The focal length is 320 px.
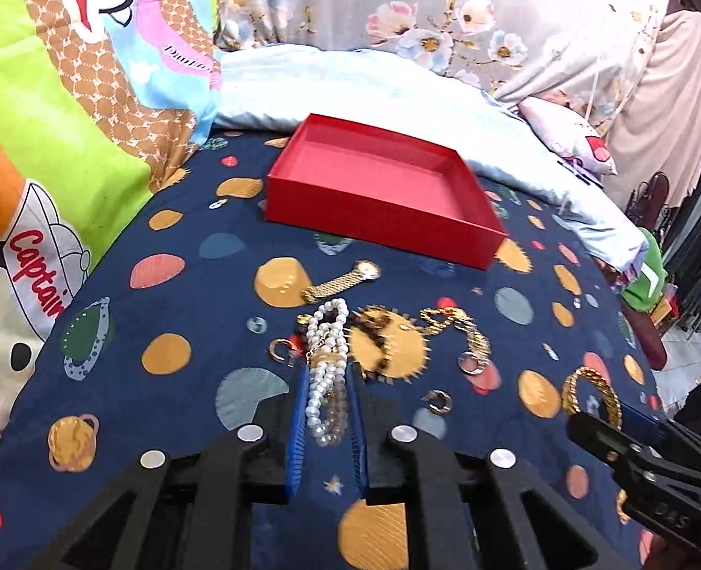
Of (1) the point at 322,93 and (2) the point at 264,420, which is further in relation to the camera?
(1) the point at 322,93

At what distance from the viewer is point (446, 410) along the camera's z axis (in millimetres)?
209

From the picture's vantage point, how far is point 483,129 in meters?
0.756

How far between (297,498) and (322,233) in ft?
0.759

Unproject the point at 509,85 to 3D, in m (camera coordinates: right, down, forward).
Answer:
(0.680, -0.824, 1.040)

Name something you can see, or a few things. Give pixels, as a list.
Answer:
- open red cardboard box [379,199]
- white pearl bracelet [326,366]

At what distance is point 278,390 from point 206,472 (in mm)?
136

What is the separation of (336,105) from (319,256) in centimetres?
39.1

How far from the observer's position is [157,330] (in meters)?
0.194

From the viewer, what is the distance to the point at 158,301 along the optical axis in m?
0.210

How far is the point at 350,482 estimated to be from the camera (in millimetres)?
162

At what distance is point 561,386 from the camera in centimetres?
24.7

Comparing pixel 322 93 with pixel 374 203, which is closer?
pixel 374 203

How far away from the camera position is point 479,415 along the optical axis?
21.2cm

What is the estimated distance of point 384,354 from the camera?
0.761ft

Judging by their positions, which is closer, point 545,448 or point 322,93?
point 545,448

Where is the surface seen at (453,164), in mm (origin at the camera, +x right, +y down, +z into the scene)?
(165, -189, 467)

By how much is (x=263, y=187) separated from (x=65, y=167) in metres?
0.218
